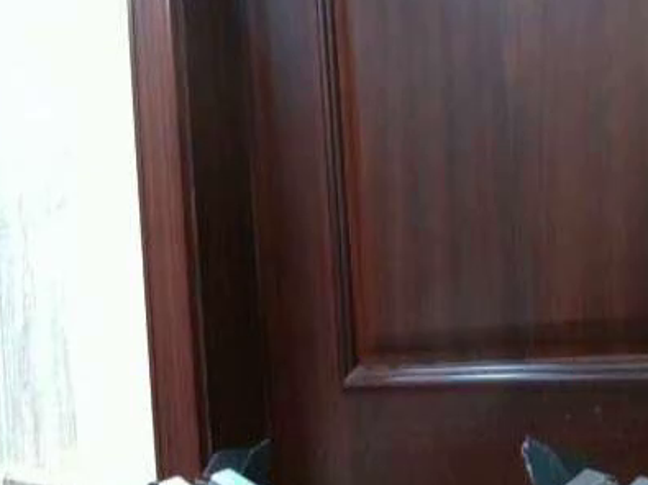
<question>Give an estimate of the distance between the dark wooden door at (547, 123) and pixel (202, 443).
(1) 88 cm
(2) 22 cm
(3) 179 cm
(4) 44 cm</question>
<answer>(4) 44 cm</answer>
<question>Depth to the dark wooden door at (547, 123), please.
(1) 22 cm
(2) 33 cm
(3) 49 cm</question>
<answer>(3) 49 cm</answer>
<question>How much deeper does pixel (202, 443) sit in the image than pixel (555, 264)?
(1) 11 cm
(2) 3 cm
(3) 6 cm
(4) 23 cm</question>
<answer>(1) 11 cm</answer>
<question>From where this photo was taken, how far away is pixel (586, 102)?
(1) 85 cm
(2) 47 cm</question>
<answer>(2) 47 cm</answer>
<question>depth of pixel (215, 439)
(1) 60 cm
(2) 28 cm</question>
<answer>(1) 60 cm</answer>
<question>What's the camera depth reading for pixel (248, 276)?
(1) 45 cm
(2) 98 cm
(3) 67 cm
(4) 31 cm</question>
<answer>(3) 67 cm</answer>
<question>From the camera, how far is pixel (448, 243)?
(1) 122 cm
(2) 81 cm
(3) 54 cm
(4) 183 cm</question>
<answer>(3) 54 cm</answer>
